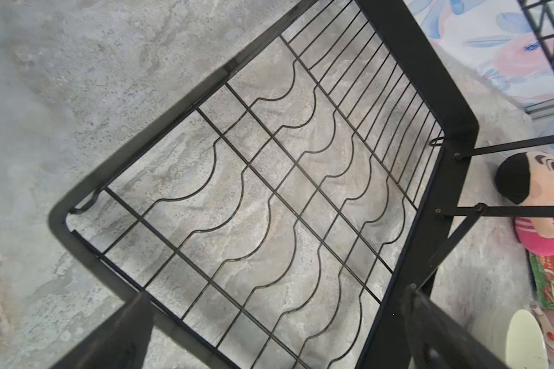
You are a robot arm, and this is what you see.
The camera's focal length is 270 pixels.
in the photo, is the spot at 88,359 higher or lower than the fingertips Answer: Lower
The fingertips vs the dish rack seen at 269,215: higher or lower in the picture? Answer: Lower
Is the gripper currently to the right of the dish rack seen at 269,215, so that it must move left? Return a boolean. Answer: True
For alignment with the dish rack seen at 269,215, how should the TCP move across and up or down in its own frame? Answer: Left: 1.2 cm, down: 8.4 cm
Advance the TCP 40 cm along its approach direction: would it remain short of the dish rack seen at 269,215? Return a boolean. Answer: False
